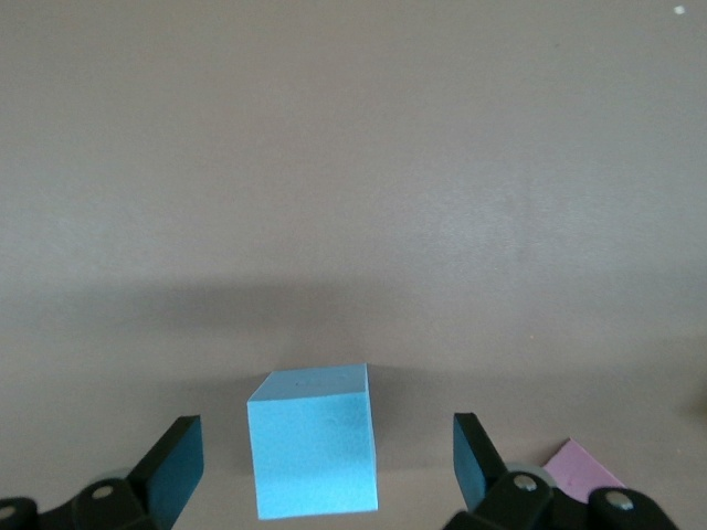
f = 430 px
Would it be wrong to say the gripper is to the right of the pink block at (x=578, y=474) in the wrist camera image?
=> yes
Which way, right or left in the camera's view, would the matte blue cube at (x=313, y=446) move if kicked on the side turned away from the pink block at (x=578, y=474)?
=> right
